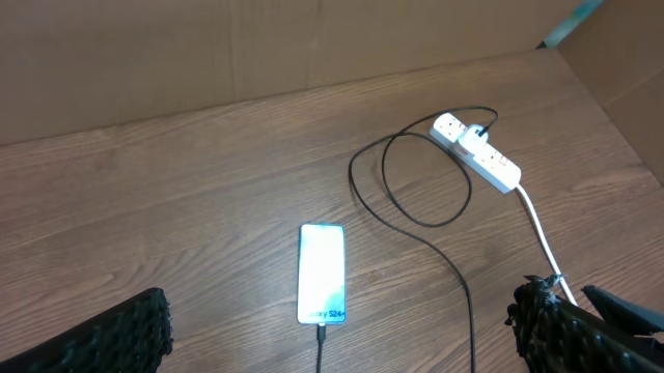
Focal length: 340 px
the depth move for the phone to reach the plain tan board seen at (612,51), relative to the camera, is farther
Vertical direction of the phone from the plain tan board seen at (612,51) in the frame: down
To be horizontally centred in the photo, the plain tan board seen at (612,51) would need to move left.
